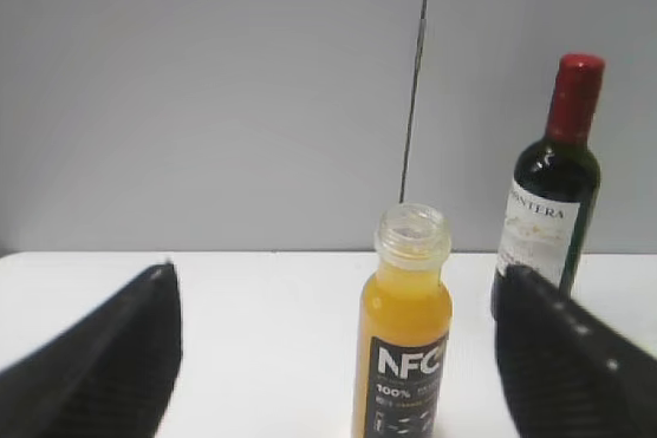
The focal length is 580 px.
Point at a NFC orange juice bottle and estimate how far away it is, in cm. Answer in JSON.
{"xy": [404, 314], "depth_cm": 29.2}
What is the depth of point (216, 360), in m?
0.449
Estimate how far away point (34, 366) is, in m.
0.080
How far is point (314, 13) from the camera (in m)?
0.472
